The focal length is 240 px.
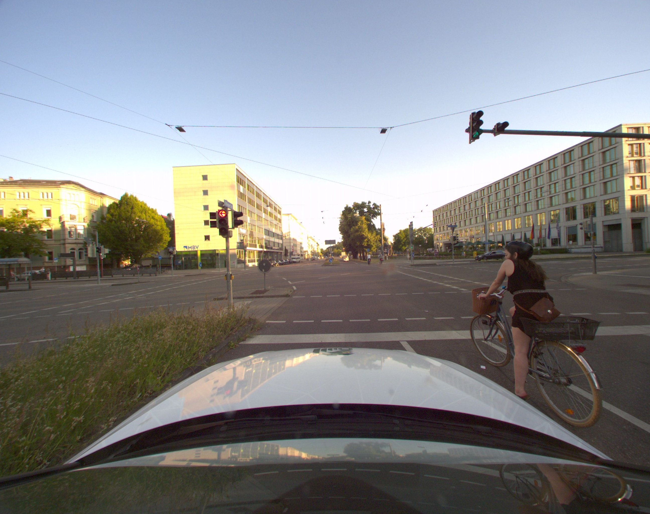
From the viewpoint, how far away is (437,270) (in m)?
20.1

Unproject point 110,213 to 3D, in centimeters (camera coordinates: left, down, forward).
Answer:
(4036, -769, 4489)

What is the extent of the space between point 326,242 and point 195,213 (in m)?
30.5

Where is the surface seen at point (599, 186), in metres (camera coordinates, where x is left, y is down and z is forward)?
(-53.10, -13.48, 47.79)

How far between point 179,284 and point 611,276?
87.8 feet

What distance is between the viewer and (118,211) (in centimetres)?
4543

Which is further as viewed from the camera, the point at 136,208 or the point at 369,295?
the point at 136,208

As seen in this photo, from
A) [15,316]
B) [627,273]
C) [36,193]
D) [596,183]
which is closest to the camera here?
[15,316]

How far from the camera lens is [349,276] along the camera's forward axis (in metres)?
17.9

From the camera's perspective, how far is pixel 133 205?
155 ft

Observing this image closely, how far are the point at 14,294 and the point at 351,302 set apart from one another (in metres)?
24.1

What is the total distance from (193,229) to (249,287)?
47651 millimetres

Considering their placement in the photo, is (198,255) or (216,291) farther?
(198,255)

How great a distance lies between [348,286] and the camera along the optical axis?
12706 millimetres

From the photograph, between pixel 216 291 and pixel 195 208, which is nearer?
pixel 216 291

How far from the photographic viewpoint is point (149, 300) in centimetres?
1148

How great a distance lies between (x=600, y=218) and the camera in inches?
1889

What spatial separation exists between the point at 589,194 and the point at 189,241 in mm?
84959

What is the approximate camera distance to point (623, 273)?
44.2 feet

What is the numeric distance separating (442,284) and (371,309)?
22.5ft

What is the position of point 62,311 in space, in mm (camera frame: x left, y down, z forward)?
(10850, 2239, 9885)

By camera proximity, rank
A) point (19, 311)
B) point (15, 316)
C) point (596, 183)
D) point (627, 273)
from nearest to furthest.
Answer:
point (15, 316)
point (19, 311)
point (627, 273)
point (596, 183)

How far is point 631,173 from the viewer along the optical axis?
43.7 metres
